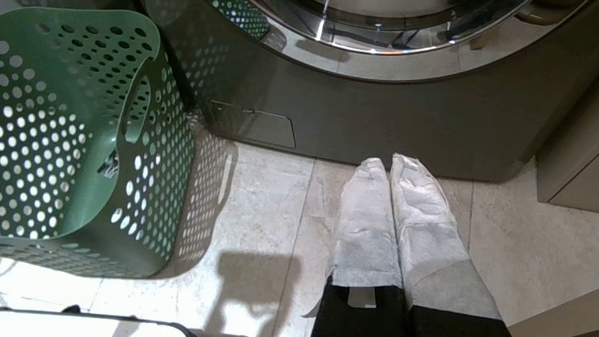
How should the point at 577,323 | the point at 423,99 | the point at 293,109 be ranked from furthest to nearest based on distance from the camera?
1. the point at 293,109
2. the point at 423,99
3. the point at 577,323

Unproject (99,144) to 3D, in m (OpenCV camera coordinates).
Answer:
(-0.396, -0.047, 0.926)

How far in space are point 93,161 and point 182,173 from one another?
215mm

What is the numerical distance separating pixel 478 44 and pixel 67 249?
0.576m

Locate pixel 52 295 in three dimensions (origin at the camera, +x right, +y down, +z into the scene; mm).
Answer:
(-428, 224, 807)

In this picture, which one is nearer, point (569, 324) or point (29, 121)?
point (569, 324)

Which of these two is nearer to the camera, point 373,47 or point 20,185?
point 373,47

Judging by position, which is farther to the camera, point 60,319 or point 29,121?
point 29,121

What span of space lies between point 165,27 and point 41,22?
20.7 cm

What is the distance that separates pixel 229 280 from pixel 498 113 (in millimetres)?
534

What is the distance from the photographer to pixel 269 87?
2.342ft

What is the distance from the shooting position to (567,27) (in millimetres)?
471

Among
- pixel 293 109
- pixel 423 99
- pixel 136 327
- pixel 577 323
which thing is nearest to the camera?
pixel 577 323

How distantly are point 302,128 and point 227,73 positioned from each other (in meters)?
0.160

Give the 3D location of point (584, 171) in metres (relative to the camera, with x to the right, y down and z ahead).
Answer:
(0.476, 0.004, 0.677)

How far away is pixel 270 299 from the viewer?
76.9cm

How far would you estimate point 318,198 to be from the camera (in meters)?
0.853

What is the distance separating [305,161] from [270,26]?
1.191ft

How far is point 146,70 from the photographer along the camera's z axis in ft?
2.019

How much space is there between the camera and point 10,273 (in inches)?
32.73

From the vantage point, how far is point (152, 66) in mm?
637

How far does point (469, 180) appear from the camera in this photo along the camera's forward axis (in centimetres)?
83.5

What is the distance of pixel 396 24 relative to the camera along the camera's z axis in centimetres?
55.1
